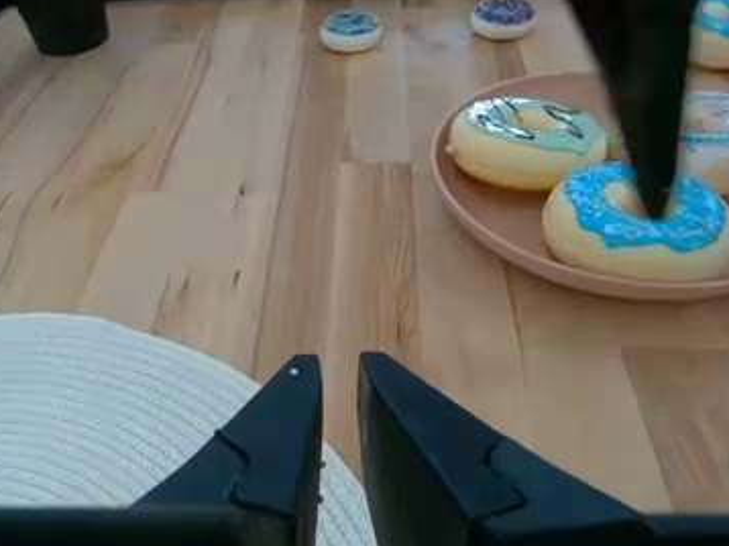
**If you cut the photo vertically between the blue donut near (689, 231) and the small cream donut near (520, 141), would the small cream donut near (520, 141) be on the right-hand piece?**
no

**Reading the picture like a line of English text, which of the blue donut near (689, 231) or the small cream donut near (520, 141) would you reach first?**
the small cream donut

